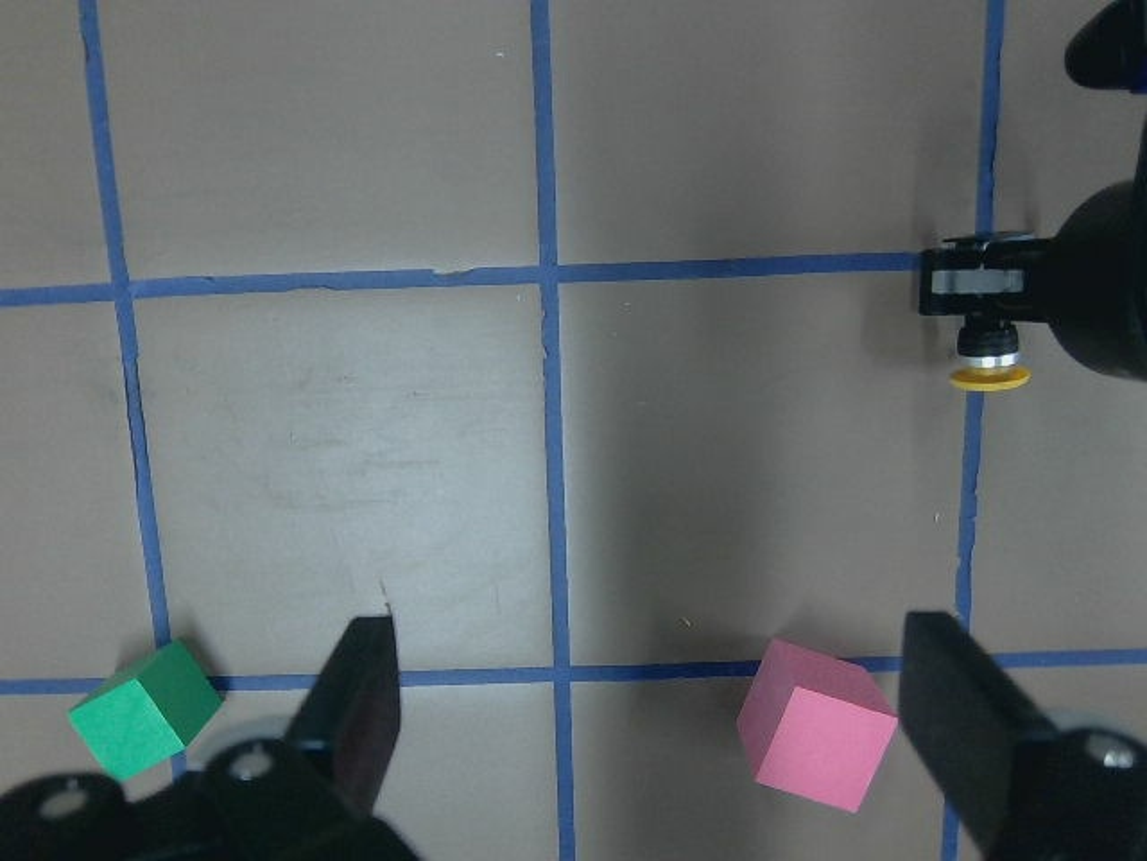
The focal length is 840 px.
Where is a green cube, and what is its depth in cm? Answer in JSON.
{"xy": [153, 707], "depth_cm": 44.9}
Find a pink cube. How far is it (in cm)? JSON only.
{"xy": [818, 721], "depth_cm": 43.7}
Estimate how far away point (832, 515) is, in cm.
47.9
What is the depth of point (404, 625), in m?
0.492
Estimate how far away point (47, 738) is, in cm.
50.6
